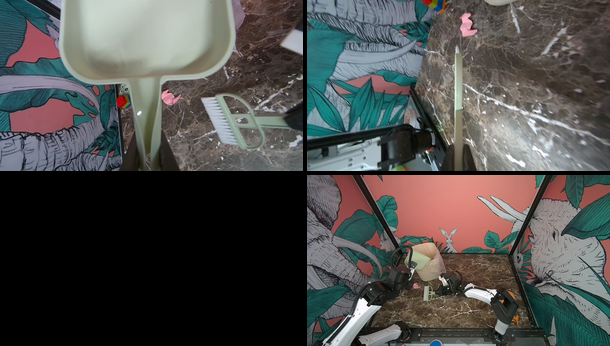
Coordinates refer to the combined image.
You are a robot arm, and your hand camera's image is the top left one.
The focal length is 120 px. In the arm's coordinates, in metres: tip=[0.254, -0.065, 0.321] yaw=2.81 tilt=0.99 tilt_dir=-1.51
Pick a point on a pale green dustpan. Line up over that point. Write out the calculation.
Pale green dustpan: pixel (144, 22)
Where the gripper would land: (200, 127)
Gap right in the picture ≈ 0.011 m (as if seen from straight overhead; perspective puts the point's pixel left of the landing spot)
Gap up in the picture ≈ 0.086 m
Picture right, in the arm's axes = (cos(yaw), sin(yaw)) = (cos(2.81), sin(2.81)) = (-0.946, 0.326)
Picture up, in the arm's axes = (-sin(yaw), cos(yaw)) = (-0.326, -0.946)
Move = gap right · picture right + gap up · picture up = 0.011 · (-0.946, 0.326) + 0.086 · (-0.326, -0.946) = (-0.038, -0.078) m
Target = tip + move = (0.254, -0.065) + (-0.038, -0.078) = (0.216, -0.143) m
Distance to move = √((-0.038)² + (-0.078)²) = 0.087 m
Already lined up (within 0.02 m)? 0.087 ≥ 0.02, so no
